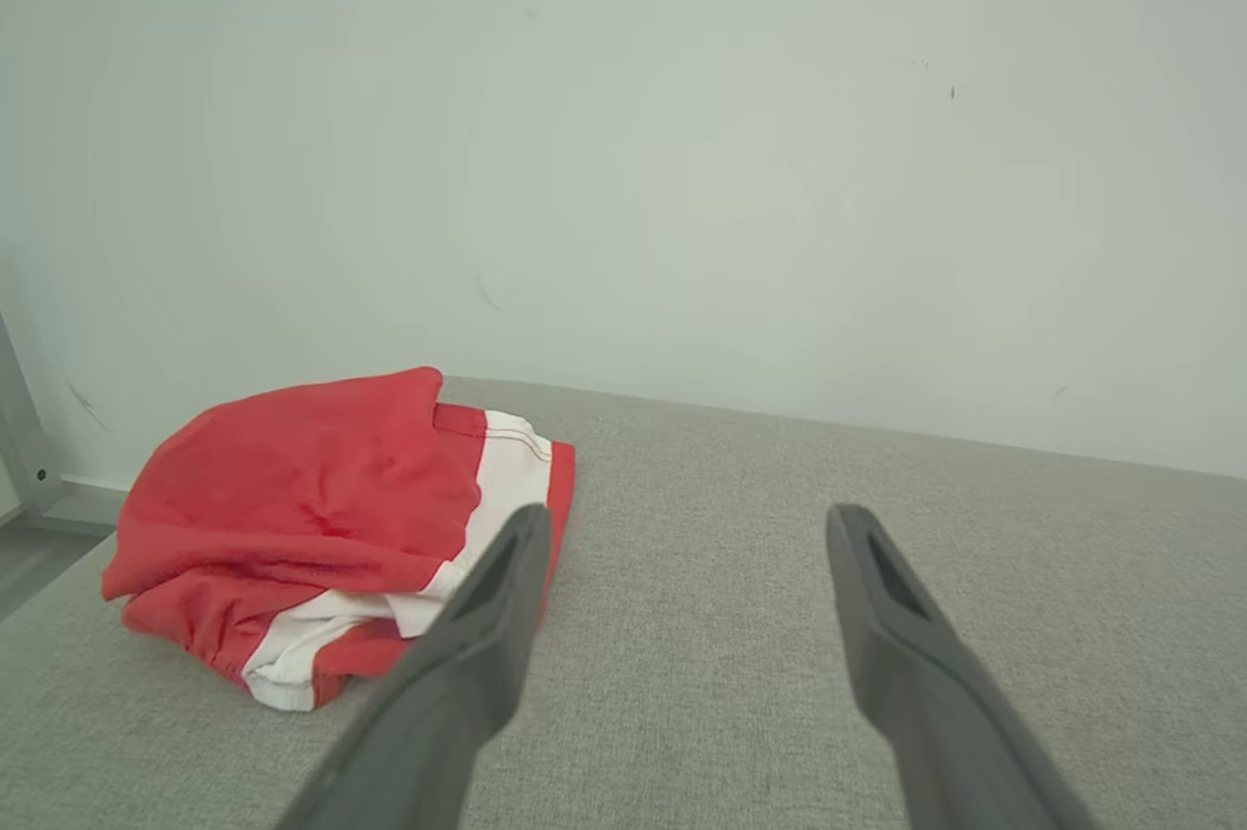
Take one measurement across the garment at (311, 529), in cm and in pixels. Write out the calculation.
Real size ≈ 17.2 cm
Edge pixels: (159, 635), (484, 411)
Apparent size = sqrt((484 - 159)^2 + (635 - 411)^2) = 395 px
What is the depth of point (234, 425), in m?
0.270
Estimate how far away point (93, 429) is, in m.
0.740
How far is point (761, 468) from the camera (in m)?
0.413
